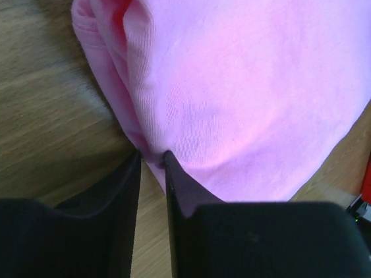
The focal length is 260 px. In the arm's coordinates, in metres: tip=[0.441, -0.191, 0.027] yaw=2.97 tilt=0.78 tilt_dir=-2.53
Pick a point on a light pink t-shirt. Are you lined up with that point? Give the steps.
Light pink t-shirt: pixel (246, 80)
Where the gripper would land if lowered straight down: (150, 155)
Offset right in the picture ≈ 0.059 m
Offset up in the picture ≈ 0.039 m
Picture right, in the arm's axes = (cos(yaw), sin(yaw)) = (cos(2.97), sin(2.97)) = (-0.985, 0.171)
Picture up, in the arm's axes = (-sin(yaw), cos(yaw)) = (-0.171, -0.985)
Move = offset right × picture right + offset up × picture up = 0.059 × (-0.985, 0.171) + 0.039 × (-0.171, -0.985) = (-0.065, -0.028) m
Target = tip + move = (0.441, -0.191) + (-0.065, -0.028) = (0.376, -0.219) m
Length of the move = √((-0.065)² + (-0.028)²) = 0.071 m
Lined up (within 0.02 m)? 0.071 ≥ 0.02, so no
